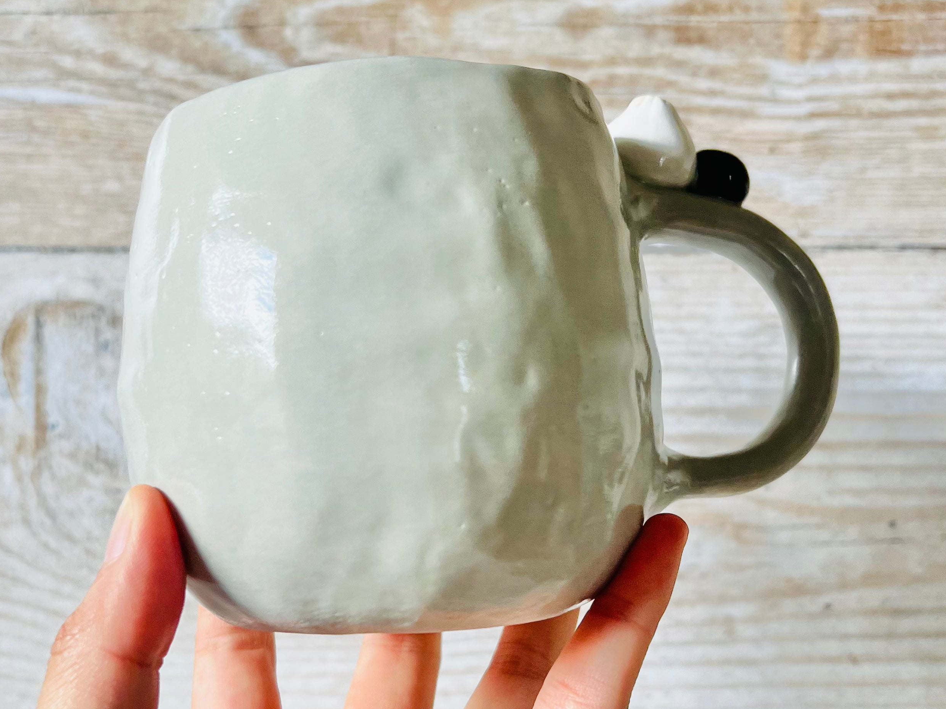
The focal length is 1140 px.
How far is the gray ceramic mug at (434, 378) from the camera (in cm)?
16.8
